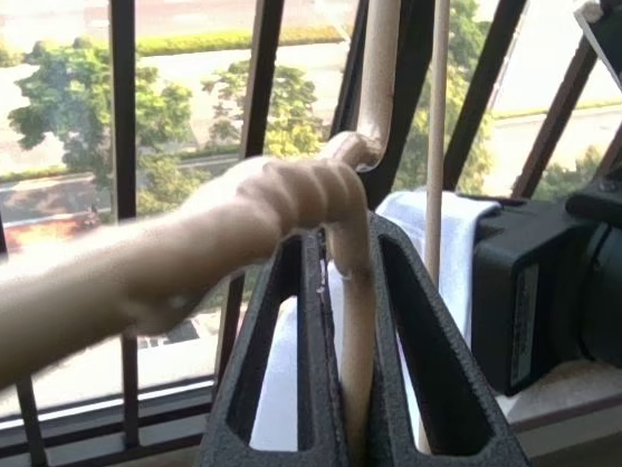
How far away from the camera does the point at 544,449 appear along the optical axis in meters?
1.206

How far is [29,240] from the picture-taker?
65.0 cm

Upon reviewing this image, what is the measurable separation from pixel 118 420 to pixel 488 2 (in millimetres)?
600

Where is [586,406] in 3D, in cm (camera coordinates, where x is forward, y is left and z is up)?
(112.3, -42.9, -26.8)

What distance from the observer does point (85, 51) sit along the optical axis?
1.816ft

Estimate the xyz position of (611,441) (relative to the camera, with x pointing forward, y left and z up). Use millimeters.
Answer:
(1309, -545, -377)

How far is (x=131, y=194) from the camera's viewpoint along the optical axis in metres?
0.633

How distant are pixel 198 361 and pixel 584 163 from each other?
525 mm

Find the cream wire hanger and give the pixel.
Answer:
(378, 56)

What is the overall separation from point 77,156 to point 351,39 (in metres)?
0.262

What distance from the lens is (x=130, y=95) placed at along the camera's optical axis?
0.571m

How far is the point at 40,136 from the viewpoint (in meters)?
0.585

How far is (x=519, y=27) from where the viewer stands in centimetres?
69.7

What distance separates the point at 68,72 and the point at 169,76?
0.264ft

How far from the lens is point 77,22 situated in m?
0.535
